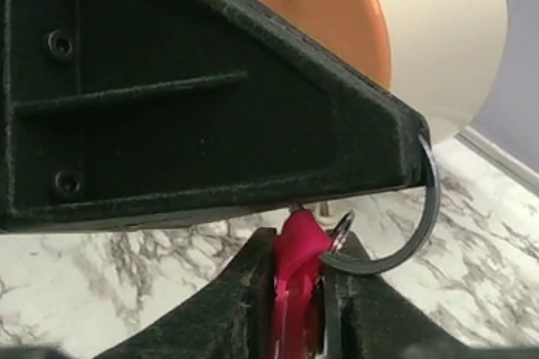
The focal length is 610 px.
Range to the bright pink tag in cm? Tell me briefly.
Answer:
I'd estimate 12.0cm.
